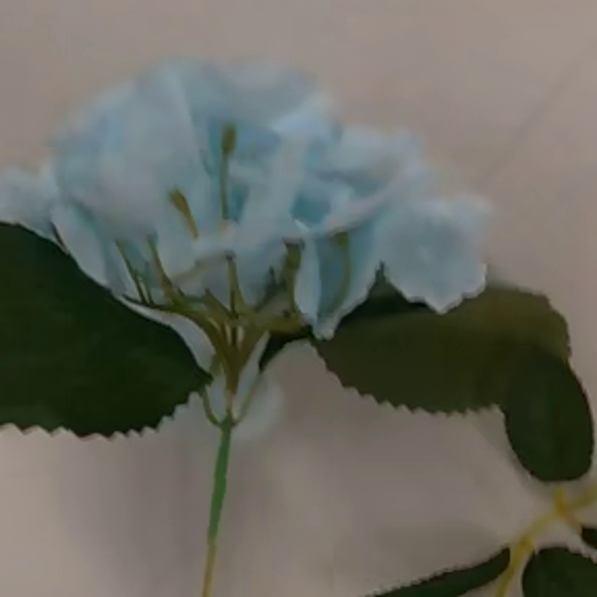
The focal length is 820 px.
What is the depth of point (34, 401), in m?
0.22
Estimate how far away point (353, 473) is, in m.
0.30
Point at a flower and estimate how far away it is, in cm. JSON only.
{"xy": [175, 193], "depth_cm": 24.4}
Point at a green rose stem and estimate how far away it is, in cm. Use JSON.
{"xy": [560, 510], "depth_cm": 27.4}
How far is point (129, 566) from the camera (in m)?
0.34
